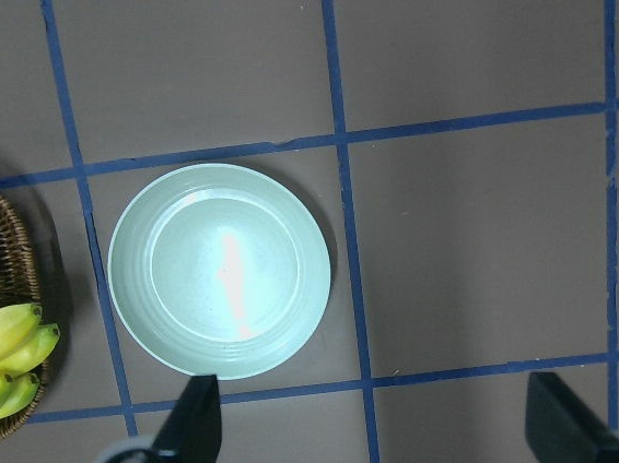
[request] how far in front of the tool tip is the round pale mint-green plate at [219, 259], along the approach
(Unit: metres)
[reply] Around 0.311 m forward.
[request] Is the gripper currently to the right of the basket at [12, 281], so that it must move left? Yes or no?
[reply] Yes
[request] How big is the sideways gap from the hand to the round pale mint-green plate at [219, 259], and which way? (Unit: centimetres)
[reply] 12.6 cm left, approximately.
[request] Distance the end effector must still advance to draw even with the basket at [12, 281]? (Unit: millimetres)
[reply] Estimated 307 mm.
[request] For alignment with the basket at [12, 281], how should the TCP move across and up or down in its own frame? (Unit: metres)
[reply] It's 0.320 m left and 0.046 m down in the gripper's frame.
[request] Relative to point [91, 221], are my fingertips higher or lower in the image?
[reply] In the image, the fingertips appear lower than point [91, 221].
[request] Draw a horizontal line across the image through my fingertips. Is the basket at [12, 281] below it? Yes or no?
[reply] No.
